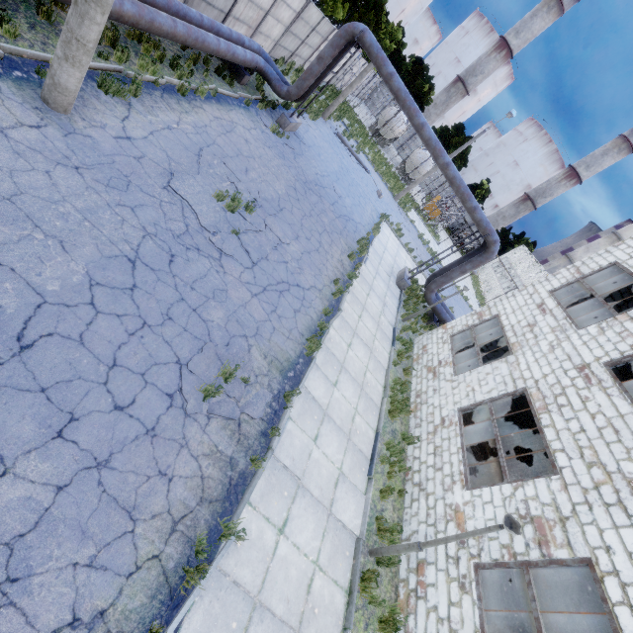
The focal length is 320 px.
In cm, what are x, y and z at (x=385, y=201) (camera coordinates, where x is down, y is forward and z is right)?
(-957, 2630, 571)

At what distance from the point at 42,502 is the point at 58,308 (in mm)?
2634

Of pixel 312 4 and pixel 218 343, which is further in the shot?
pixel 312 4

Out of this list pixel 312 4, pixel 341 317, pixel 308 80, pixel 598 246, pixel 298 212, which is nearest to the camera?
pixel 341 317

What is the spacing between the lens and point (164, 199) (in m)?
7.49

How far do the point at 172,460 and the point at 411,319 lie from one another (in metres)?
14.3

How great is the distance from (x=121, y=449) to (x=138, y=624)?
206 cm

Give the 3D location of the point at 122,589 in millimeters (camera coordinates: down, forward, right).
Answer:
(3341, 3867, -2375)

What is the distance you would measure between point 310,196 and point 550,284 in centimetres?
1048

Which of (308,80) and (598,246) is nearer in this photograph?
(308,80)

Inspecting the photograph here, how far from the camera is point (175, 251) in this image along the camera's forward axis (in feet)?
22.9

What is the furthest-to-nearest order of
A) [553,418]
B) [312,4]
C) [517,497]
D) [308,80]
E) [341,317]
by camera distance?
1. [312,4]
2. [308,80]
3. [341,317]
4. [553,418]
5. [517,497]

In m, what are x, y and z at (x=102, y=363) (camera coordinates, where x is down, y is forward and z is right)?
(0.72, 4.87, -3.29)

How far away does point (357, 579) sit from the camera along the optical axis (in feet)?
20.8

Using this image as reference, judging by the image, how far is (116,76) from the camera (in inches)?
325

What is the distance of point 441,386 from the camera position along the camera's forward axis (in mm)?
11742

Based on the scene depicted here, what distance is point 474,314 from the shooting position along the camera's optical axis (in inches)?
556

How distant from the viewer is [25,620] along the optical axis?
10.6 ft

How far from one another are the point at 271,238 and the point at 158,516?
7815 mm

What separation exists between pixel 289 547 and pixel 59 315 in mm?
5474

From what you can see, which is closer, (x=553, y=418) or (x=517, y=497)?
(x=517, y=497)

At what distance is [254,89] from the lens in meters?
15.5

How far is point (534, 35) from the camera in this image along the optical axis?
72.8m
